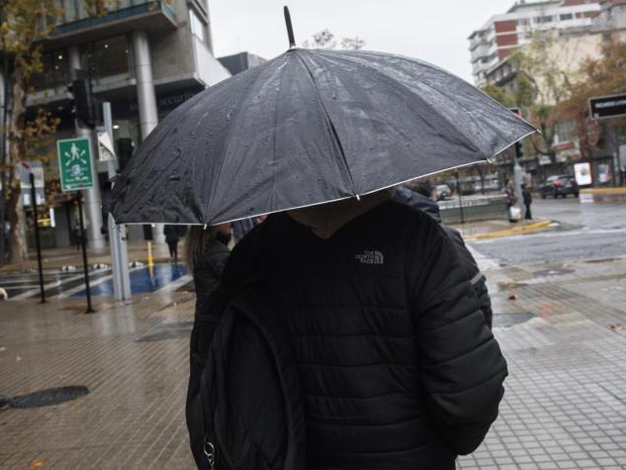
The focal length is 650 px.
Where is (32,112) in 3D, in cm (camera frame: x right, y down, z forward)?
(-1658, -724, 3824)

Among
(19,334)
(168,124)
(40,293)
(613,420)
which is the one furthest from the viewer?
(40,293)

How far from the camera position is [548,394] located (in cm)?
524

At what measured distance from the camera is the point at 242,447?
188 centimetres

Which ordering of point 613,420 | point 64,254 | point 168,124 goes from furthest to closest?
point 64,254, point 613,420, point 168,124

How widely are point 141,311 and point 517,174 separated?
18.0 metres

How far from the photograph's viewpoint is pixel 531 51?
175ft

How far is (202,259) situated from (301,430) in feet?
9.15

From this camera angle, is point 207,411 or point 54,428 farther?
point 54,428

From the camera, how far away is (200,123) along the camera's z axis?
2.19 meters

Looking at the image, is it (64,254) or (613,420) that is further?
(64,254)

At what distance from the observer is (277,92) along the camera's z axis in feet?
6.83

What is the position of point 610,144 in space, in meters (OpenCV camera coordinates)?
(24.99, -7.55, 54.30)

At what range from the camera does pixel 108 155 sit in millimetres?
12522

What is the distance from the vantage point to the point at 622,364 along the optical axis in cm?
578

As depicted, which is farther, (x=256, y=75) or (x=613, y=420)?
(x=613, y=420)

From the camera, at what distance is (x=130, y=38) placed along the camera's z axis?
33.9 metres

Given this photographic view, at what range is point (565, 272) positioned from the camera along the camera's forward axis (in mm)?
11829

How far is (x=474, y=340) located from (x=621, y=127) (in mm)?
50650

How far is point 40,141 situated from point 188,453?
2902cm

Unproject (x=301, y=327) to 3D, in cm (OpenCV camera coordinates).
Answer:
(-4, 28, 199)

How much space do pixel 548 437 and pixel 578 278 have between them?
23.5ft

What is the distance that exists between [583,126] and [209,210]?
185ft
